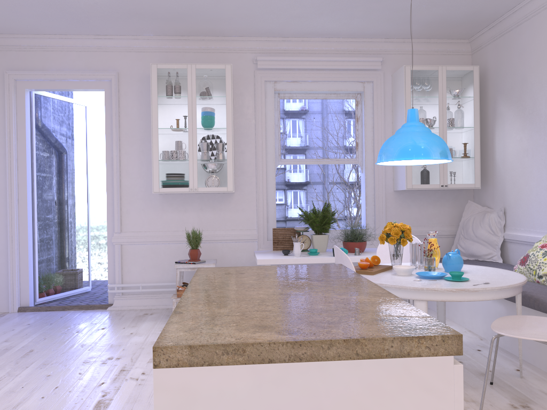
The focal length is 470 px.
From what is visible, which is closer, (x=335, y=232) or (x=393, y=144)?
(x=393, y=144)

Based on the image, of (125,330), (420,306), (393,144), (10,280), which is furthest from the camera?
(10,280)

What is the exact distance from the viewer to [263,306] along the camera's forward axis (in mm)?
1321

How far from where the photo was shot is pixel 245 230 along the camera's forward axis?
17.2 ft

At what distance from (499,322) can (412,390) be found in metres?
1.92

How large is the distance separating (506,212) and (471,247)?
0.50 metres

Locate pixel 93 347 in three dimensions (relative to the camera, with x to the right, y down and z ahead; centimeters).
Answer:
(-143, 113, 375)

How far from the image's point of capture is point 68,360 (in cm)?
346

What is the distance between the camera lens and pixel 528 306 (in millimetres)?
3177

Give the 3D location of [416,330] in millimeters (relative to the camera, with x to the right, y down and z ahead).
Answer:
(319, 278, 1053)

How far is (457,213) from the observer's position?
543 cm

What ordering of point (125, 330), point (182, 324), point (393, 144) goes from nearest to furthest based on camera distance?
point (182, 324) < point (393, 144) < point (125, 330)

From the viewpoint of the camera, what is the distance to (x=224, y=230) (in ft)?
17.1

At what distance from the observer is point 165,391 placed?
0.96 m

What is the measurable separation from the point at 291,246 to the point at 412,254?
69.3 inches

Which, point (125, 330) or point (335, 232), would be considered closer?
point (125, 330)

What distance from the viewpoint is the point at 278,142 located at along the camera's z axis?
5.39 meters

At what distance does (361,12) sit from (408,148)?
1.86m

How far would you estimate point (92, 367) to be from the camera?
329cm

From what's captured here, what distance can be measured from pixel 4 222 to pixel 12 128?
995mm

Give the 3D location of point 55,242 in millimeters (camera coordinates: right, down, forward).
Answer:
(-2569, 443, 5577)

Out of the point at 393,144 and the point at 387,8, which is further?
the point at 387,8

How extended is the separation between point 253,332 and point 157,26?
14.6ft
